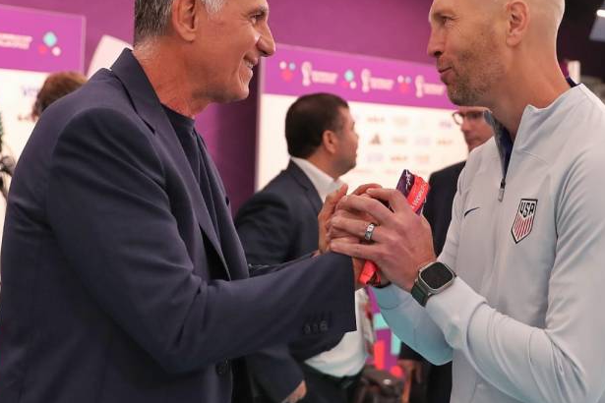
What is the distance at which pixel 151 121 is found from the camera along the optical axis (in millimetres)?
1580

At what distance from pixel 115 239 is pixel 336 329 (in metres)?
0.39

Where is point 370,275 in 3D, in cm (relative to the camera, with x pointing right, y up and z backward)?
(12, -13, -166)

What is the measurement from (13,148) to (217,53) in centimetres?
378

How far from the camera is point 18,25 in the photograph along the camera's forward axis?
17.2 ft

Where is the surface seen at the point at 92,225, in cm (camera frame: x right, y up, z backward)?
(-30, -3, -143)

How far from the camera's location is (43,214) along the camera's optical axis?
1.50 m

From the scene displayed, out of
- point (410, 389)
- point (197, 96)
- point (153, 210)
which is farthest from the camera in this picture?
point (410, 389)

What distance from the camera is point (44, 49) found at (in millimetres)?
5348

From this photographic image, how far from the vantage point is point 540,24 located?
6.00 feet

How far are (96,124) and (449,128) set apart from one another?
653 cm

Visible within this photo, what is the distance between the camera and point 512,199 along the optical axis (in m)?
1.77

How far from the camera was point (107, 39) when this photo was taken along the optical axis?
573cm

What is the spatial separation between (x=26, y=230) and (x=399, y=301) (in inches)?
27.6

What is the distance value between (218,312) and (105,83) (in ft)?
1.39

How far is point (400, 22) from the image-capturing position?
305 inches

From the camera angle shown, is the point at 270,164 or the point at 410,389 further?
the point at 270,164

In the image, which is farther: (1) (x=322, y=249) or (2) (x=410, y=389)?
(2) (x=410, y=389)

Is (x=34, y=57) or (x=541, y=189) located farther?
(x=34, y=57)

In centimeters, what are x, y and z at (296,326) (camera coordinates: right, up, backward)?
(-1, -20, -154)

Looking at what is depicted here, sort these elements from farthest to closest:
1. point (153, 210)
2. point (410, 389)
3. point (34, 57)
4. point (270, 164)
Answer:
point (270, 164), point (34, 57), point (410, 389), point (153, 210)

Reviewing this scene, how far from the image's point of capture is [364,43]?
24.5 ft

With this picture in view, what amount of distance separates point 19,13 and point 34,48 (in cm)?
20
